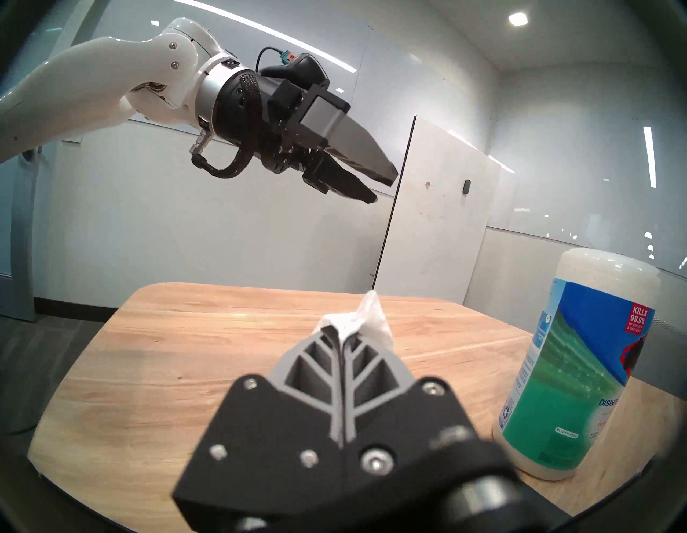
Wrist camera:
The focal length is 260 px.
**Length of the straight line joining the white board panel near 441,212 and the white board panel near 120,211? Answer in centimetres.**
229.7

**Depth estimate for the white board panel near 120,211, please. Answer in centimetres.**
134.9

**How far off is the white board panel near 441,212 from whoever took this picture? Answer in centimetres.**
217.9

